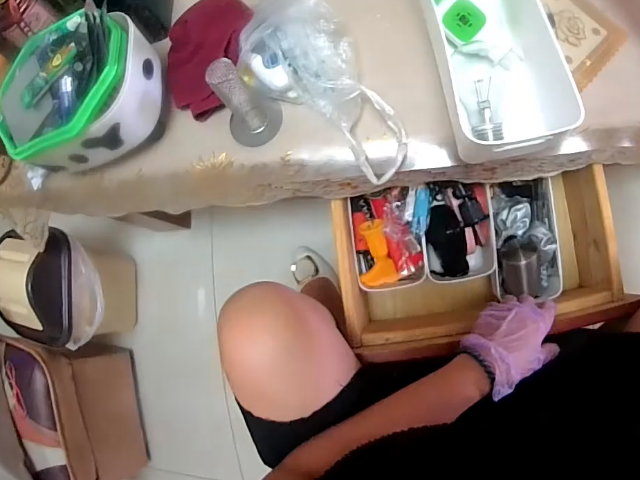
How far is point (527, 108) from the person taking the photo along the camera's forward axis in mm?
323

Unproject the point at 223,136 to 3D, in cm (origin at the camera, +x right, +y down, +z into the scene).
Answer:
(-9.7, -9.6, 40.3)

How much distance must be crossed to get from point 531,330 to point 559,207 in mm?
300

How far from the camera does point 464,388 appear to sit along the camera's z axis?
37.5 centimetres

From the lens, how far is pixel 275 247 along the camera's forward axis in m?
0.905

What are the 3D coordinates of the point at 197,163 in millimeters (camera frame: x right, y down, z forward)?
(-122, -69, 405)

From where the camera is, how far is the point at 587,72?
330mm

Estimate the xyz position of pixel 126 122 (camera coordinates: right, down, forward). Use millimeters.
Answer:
(-181, -95, 350)

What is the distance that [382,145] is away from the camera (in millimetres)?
371

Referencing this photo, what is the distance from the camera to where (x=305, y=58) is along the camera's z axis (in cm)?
34.4

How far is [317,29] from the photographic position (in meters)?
0.343

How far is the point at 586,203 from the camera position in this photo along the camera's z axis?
20.40 inches

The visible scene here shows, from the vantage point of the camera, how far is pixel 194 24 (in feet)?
1.354

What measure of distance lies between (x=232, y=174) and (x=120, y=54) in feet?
0.521
